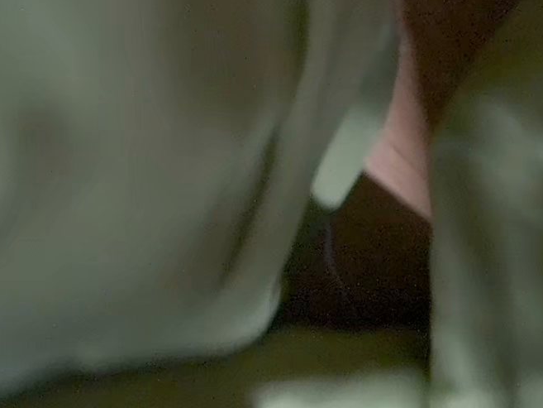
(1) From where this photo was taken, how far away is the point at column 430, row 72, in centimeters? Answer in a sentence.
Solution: The depth of the point at column 430, row 72 is 11.7 cm.
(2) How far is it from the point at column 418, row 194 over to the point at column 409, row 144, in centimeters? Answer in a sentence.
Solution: A straight line from the point at column 418, row 194 to the point at column 409, row 144 would be 1.3 cm long.
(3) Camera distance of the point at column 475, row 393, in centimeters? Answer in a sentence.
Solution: The point at column 475, row 393 sits 9.7 cm from the camera.
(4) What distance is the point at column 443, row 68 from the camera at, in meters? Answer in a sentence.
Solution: Along the camera's viewing axis, the point at column 443, row 68 is 0.117 m out.
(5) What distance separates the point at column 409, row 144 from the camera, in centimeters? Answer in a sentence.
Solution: The point at column 409, row 144 has a depth from the camera of 12.5 cm.
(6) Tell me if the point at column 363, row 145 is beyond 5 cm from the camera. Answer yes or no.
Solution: yes
